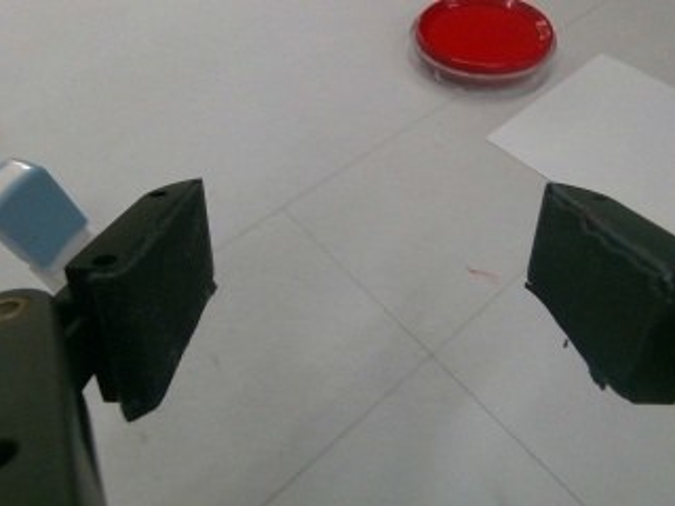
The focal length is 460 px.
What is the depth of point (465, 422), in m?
0.151
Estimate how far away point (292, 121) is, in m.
0.238
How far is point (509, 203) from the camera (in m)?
0.203
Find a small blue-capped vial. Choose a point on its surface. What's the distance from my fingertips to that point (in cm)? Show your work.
Where the fingertips would meet: at (362, 233), depth ≈ 10.8 cm
Small blue-capped vial: at (26, 213), depth ≈ 14.1 cm
Forward = object depth − fingertip depth = 14.1 − 10.8 = 3.3 cm
Right of the fingertips ≈ -10.3 cm
Down from the fingertips ≈ -0.8 cm
Distance = √(forward² + right² + down²) = √(3.3² + (-10.3)² + (-0.8)²) = 10.8 cm
